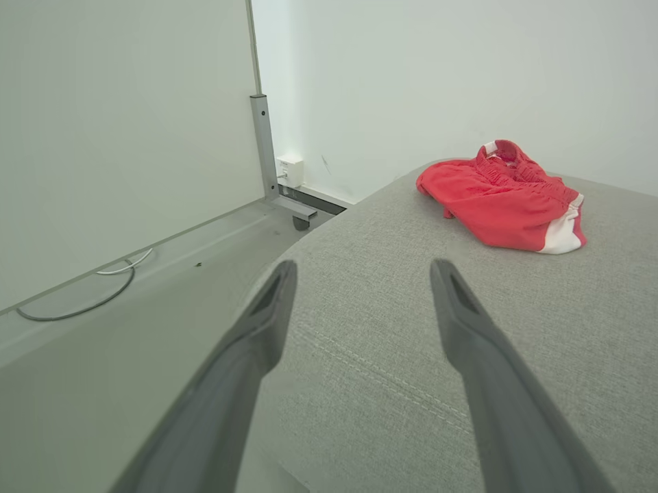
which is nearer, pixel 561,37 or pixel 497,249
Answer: Pixel 497,249.
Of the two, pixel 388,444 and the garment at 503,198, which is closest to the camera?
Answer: Pixel 388,444.
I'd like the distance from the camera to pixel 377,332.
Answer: 266 mm.
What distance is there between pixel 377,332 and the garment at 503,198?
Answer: 188 mm.
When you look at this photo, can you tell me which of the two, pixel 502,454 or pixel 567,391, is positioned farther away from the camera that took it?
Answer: Pixel 567,391.
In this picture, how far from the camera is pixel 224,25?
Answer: 827 mm.
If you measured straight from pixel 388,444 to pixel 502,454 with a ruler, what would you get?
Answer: 197 mm.
